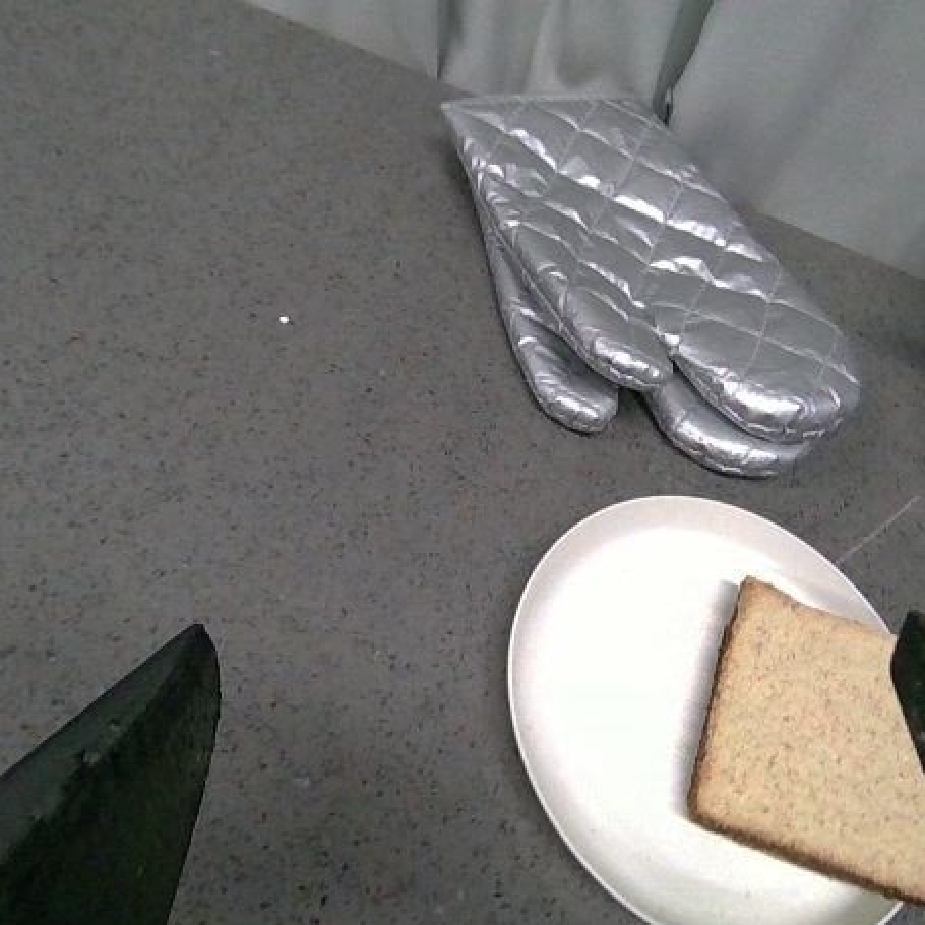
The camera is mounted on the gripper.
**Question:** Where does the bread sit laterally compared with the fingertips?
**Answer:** 0.12 meters right

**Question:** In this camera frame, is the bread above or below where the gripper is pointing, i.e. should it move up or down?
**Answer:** down

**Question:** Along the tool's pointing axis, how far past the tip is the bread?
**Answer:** 0.14 meters

